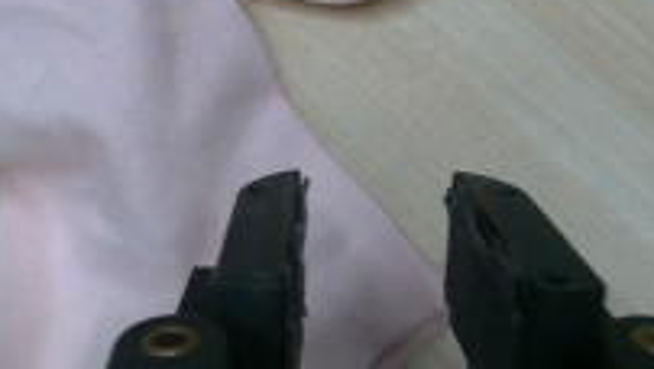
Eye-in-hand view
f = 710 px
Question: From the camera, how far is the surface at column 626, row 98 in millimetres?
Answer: about 148 mm

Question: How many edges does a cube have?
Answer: Twelve edges

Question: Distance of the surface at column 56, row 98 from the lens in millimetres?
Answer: about 135 mm

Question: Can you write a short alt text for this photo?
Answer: Two black gripper jaws reach over a pale pink cloth lying on a light wood-grain surface.

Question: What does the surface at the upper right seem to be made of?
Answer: It seems to be made of light wood or a wood-look laminate.

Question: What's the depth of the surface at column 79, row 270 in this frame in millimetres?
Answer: about 137 mm

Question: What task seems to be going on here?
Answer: The gripper seems to be getting ready to pick up or move a piece of cloth, perhaps to fold it.

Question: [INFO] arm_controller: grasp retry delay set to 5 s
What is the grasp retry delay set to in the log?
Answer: The grasp retry delay is set to 5 s.

